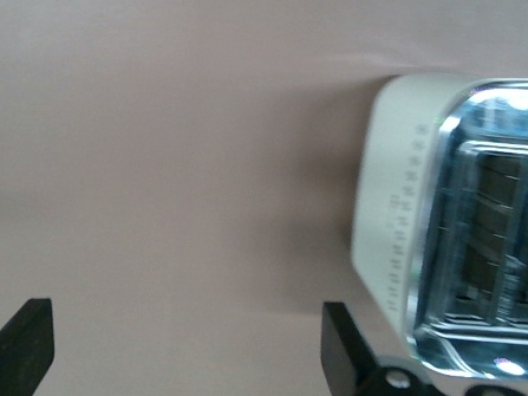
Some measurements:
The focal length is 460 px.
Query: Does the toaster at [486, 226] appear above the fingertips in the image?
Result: yes
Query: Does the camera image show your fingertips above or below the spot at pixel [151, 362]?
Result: above
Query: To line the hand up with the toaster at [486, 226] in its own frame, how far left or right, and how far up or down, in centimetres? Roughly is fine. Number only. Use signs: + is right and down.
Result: (23, 3)
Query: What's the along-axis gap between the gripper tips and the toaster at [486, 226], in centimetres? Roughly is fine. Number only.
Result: 20
